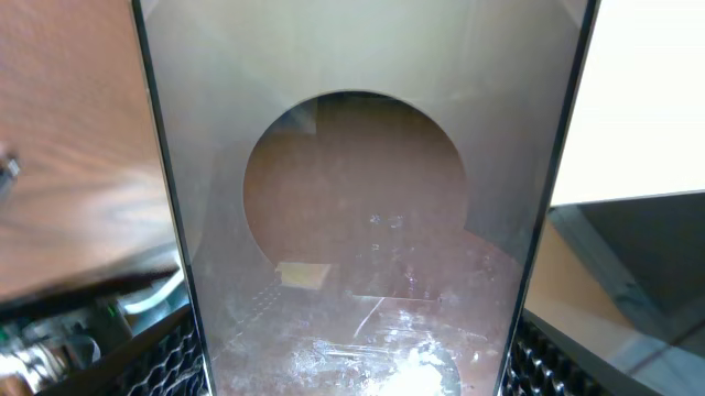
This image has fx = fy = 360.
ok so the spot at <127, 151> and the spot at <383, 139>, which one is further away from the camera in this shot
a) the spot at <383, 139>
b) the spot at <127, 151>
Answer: b)
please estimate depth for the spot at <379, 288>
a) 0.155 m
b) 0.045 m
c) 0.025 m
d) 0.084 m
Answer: d)
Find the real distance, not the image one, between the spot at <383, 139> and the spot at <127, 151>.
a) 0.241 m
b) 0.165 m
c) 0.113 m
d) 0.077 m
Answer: a)
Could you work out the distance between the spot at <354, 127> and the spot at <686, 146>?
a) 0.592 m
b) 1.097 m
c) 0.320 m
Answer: a)
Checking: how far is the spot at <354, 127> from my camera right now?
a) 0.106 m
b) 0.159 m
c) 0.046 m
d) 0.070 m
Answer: d)
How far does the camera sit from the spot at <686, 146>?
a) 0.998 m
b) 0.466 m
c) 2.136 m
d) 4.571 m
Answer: b)
